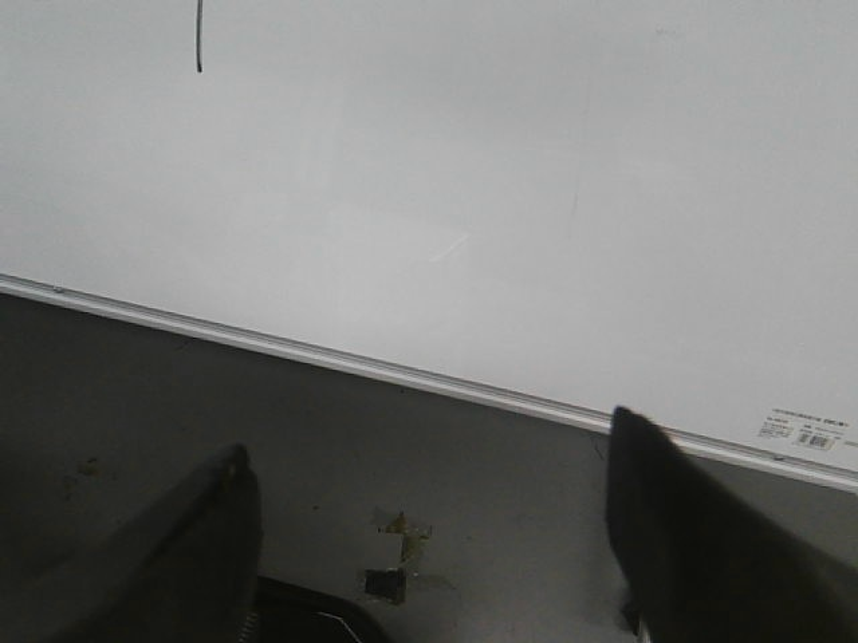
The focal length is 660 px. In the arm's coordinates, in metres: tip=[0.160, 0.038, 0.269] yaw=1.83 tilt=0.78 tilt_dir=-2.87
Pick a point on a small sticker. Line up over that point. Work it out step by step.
Small sticker: pixel (805, 432)
Going straight down, the gripper lands at: (449, 592)
Gap right in the picture ≈ 0.231 m
Gap up in the picture ≈ 0.080 m
Picture right, in the arm's axes = (cos(yaw), sin(yaw)) = (cos(1.83), sin(1.83)) = (-0.256, 0.967)
Picture up, in the arm's axes = (-sin(yaw), cos(yaw)) = (-0.967, -0.256)
Move = gap right * picture right + gap up * picture up = 0.231 * (-0.256, 0.967) + 0.080 * (-0.967, -0.256) = (-0.136, 0.203) m
Goal = tip + move = (0.160, 0.038) + (-0.136, 0.203) = (0.024, 0.241) m
Distance to move = sqrt((-0.136)^2 + 0.203^2) = 0.244 m
Lined up to begin with (within 0.02 m)? 0.244 >= 0.02, so no
